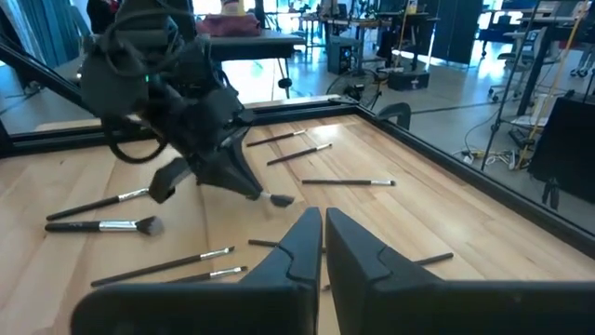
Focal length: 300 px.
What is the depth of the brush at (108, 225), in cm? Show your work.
Physical span: about 14.3 cm
Endpoints: (46, 225), (162, 225)
Span in pixels = 162 - 46 = 116 px
Distance = focal length * physical span / span in pixels = 300 * 14.3 / 116 = 37.0 cm
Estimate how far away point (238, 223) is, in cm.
37.6
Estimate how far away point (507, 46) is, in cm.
449.3
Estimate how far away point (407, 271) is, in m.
0.06
